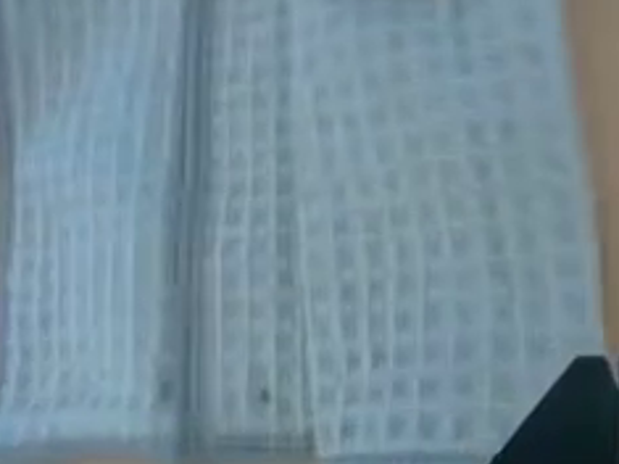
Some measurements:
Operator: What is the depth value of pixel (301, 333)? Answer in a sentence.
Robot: Pixel (301, 333) sits about 20.8 cm away.
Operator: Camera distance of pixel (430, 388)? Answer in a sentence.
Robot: Pixel (430, 388) sits about 18.0 cm away.
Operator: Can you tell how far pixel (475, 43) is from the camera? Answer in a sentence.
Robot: It's roughly 18.7 cm from the lens.
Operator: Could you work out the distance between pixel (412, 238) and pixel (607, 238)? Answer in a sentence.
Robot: My estimate is 4.3 cm.
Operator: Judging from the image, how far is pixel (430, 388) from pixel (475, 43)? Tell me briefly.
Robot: Estimated: 7.6 cm.
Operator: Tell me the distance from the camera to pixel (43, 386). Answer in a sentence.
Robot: It's 25.0 cm away.
